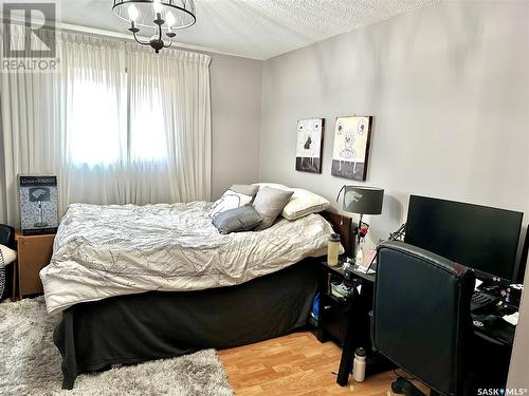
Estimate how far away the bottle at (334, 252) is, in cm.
273.2
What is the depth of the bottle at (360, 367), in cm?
228.7
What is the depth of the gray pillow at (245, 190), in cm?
352.1
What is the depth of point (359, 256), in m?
2.728
